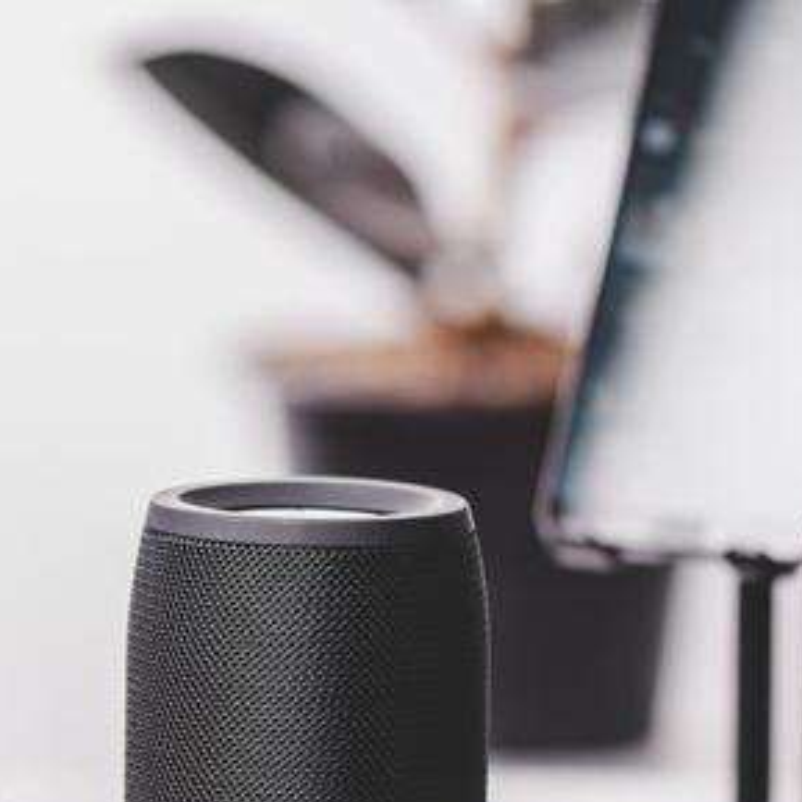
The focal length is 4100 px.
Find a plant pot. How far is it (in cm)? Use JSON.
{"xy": [495, 467], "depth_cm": 123.4}
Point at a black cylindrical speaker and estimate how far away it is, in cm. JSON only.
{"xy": [309, 800], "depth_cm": 82.6}
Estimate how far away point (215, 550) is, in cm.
82.5
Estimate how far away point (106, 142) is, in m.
1.52
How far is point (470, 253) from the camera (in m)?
1.31
